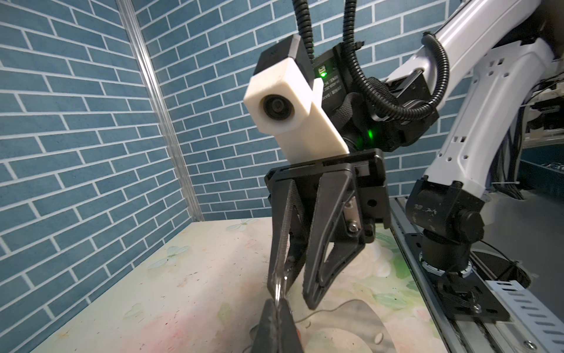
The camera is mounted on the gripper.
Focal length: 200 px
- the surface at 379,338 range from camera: 0.28 meters
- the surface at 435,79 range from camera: 0.22 meters
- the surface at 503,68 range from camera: 0.27 meters
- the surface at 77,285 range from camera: 0.47 meters
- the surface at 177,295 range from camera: 0.43 meters
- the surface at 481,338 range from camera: 0.25 meters
